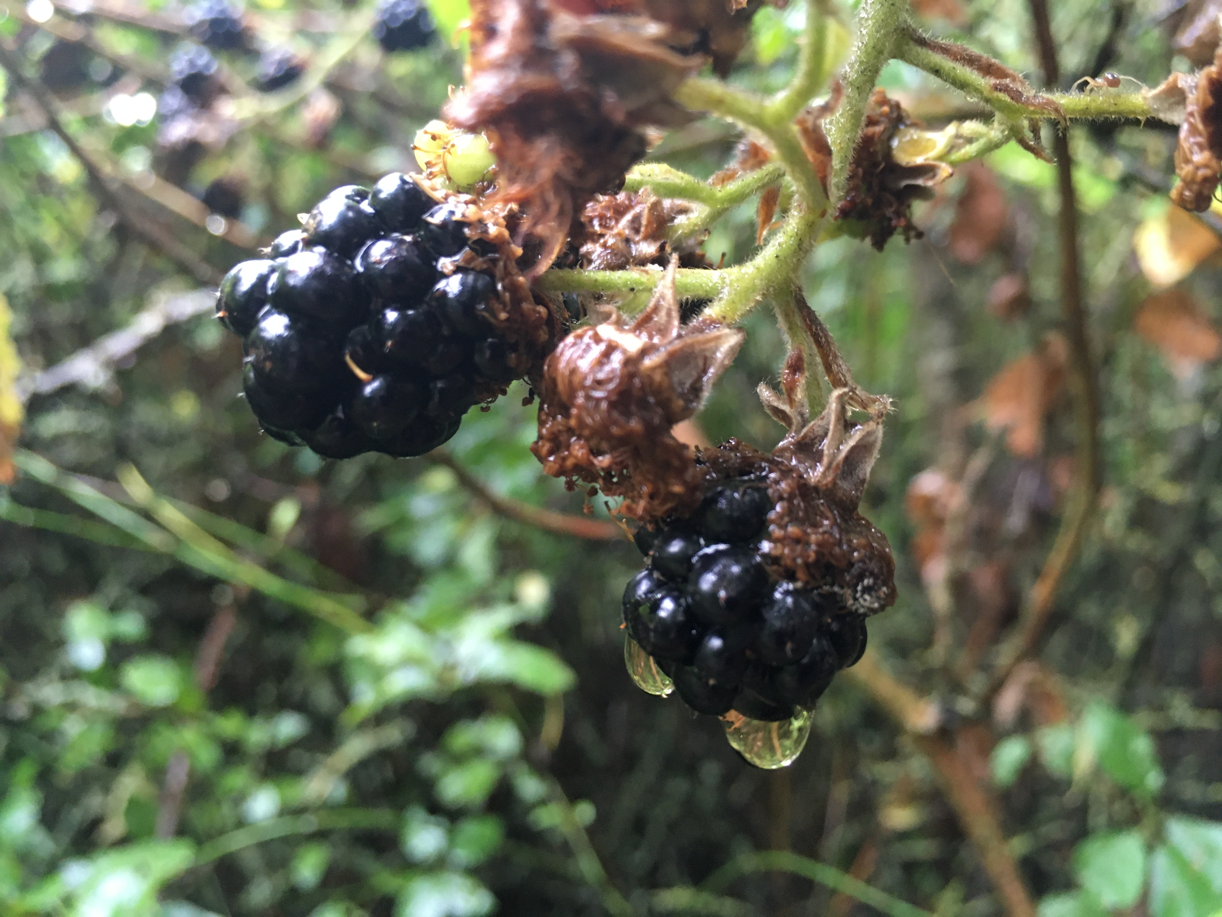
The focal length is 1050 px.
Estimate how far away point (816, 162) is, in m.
0.074
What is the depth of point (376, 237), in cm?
7.9
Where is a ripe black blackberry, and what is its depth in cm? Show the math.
Position in the image: (383, 322)
Edge pixels: (246, 358), (524, 283)
Size in pixels = √((524 − 246)² + (358 − 283)²) = 288 px
Physical size ≈ 2.1 cm
Depth = focal length × physical size ÷ size in pixels = 1050 × 2.1 ÷ 288 = 7.7 cm
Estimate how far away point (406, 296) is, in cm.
7.8
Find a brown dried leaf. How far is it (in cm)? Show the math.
Position in the image: (1025, 395)
Edge pixels: (1006, 445), (1055, 334)
Size in pixels = √((1055 − 1006)² + (445 − 334)²) = 121 px
Physical size ≈ 1.9 cm
Depth = focal length × physical size ÷ size in pixels = 1050 × 1.9 ÷ 121 = 16.5 cm
